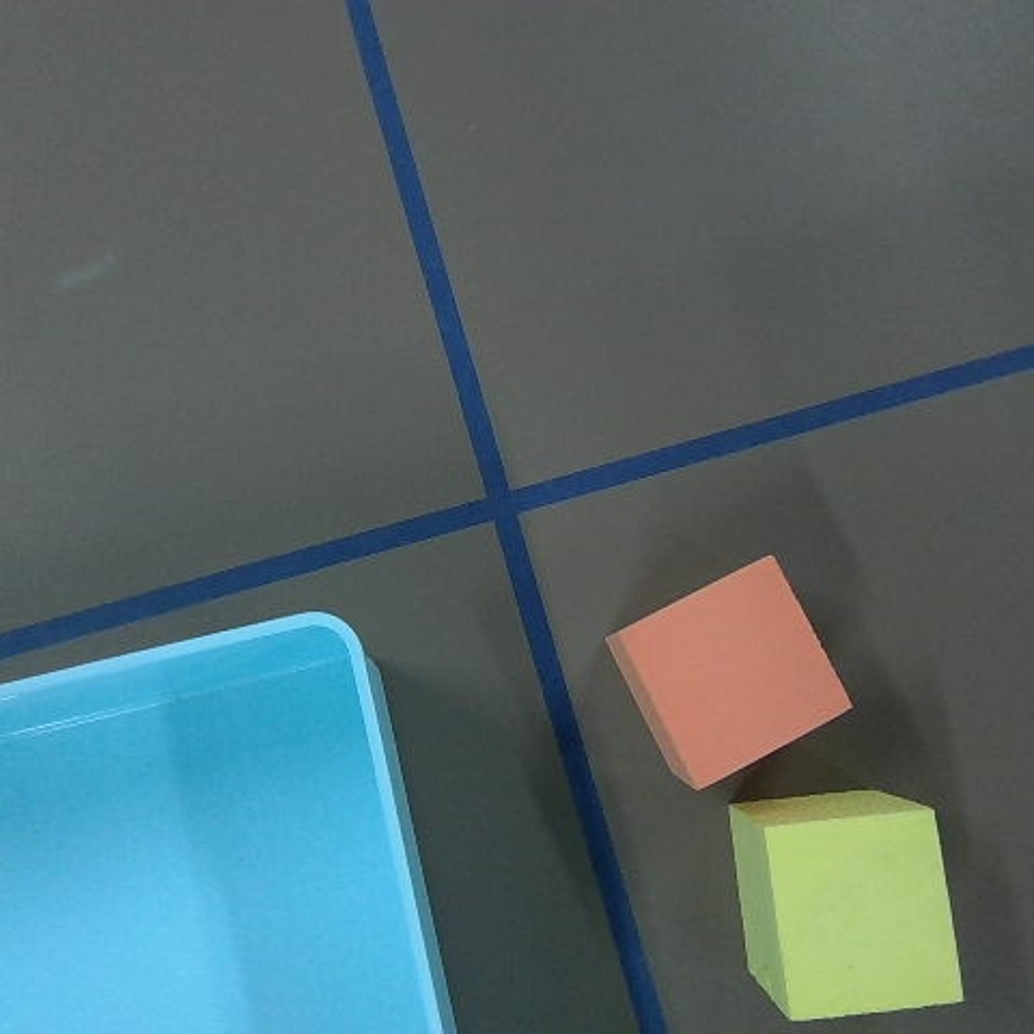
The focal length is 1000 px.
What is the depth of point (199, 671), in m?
0.340
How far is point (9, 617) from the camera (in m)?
0.400
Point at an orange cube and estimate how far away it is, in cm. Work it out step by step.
Location: (731, 677)
Edge pixels: (689, 594), (768, 752)
Span in the image = sqrt((768 - 689)**2 + (752 - 594)**2) = 177 px
Actual span ~ 6.1 cm
Depth = focal length * actual span / span in the image = 1000 * 6.1 / 177 = 34.5 cm
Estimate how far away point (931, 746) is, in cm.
40.7
